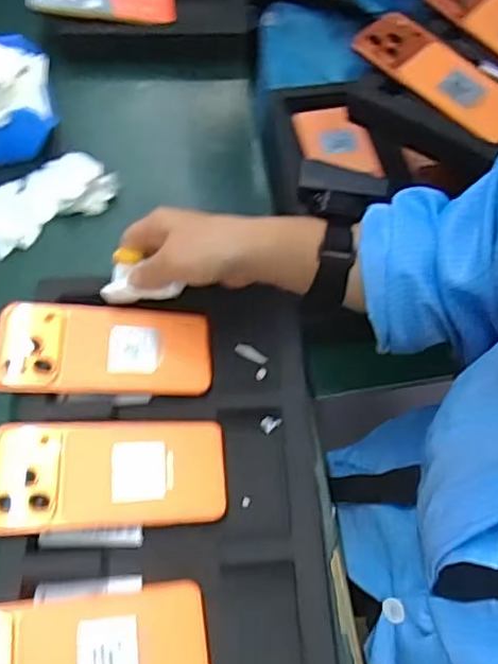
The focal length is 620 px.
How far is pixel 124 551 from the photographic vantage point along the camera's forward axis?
0.436 meters

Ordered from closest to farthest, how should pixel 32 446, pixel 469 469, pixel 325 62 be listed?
1. pixel 469 469
2. pixel 32 446
3. pixel 325 62

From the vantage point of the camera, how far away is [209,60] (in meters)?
0.781

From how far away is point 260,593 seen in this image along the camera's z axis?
15.89 inches

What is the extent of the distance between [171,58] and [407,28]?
0.301 metres

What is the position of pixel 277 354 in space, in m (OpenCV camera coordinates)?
(0.024, 0.020, 0.517)

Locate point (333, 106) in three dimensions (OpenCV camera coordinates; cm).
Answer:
(10.4, -27.1, 76.7)

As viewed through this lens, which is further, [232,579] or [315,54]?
[315,54]

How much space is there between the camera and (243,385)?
507 millimetres

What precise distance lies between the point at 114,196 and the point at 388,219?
301mm

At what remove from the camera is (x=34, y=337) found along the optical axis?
49.7cm

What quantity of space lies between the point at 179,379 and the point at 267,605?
18.5 centimetres

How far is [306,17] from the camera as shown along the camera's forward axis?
959 mm

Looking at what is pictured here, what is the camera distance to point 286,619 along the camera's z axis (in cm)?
39.2

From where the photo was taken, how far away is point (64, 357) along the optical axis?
19.30 inches

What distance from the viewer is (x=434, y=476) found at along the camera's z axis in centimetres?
33.9

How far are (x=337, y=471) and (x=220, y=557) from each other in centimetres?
27.5

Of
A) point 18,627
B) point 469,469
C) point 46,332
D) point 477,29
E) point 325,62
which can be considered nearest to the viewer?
point 469,469

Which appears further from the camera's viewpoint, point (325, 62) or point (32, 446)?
point (325, 62)

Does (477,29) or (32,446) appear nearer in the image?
(32,446)

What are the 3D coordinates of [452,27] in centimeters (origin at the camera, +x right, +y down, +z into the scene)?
(20.0, -29.7, 61.8)

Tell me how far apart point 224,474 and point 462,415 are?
19.3 cm

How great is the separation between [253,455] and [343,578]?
0.111 m
